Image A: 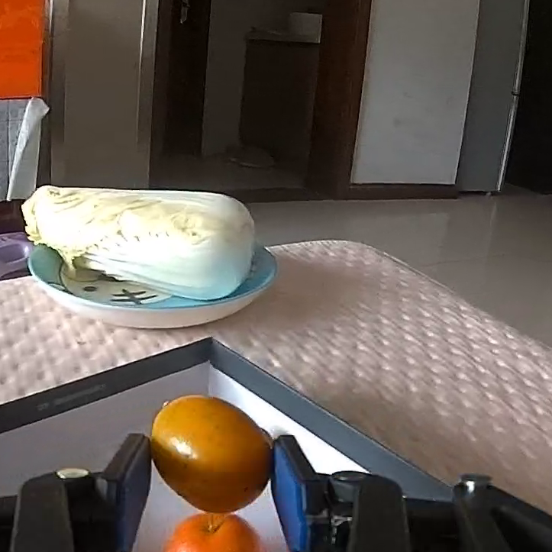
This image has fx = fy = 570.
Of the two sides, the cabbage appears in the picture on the left.
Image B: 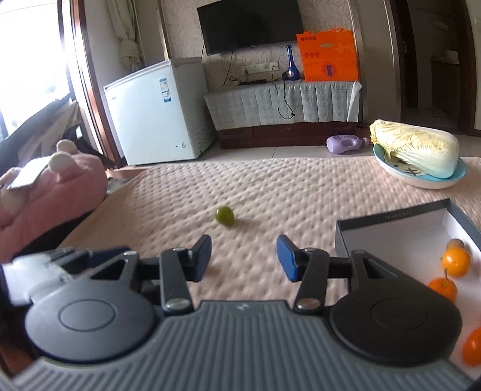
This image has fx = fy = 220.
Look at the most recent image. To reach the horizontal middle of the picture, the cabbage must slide left.
